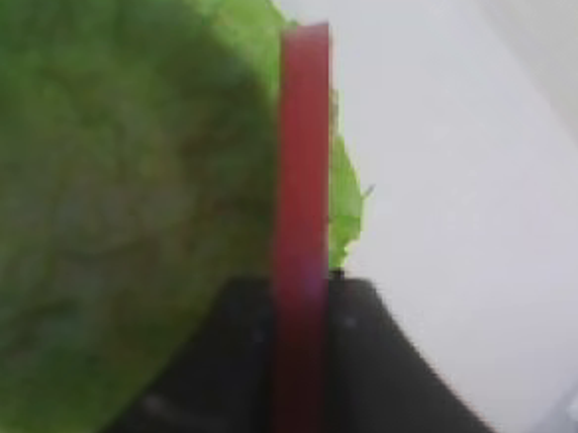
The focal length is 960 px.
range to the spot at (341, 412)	3.6 inches.
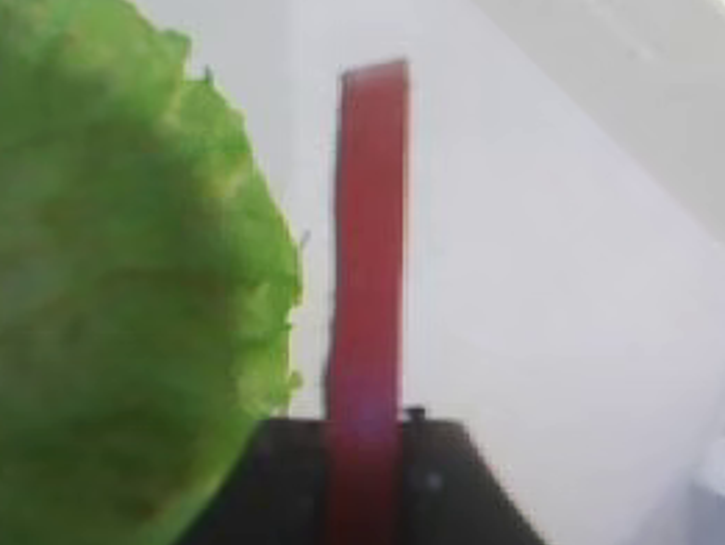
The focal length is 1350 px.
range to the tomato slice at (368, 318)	4.5 inches.
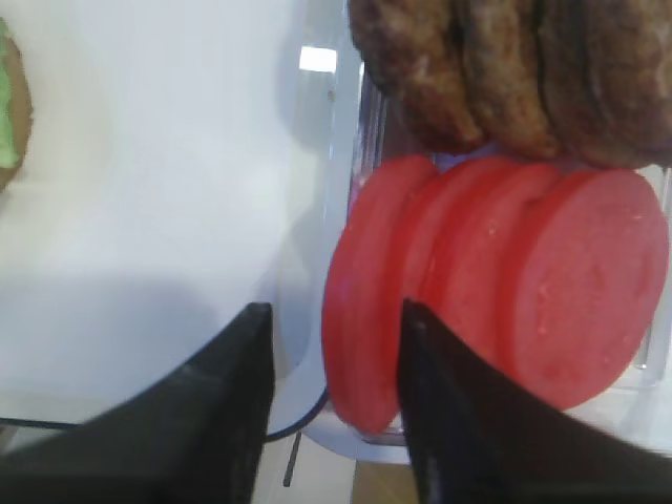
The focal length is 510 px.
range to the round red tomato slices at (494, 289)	5.9 inches.
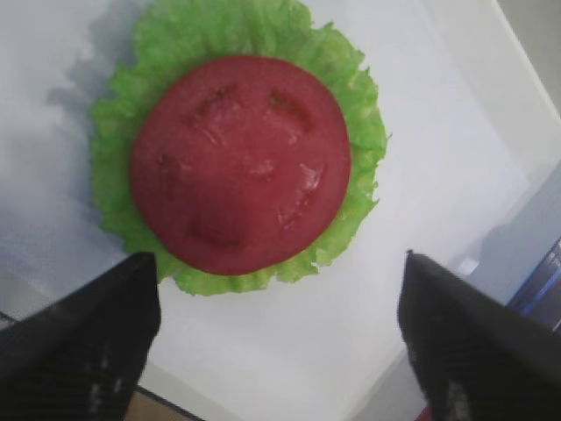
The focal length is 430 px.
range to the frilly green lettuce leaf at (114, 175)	5.8 inches.
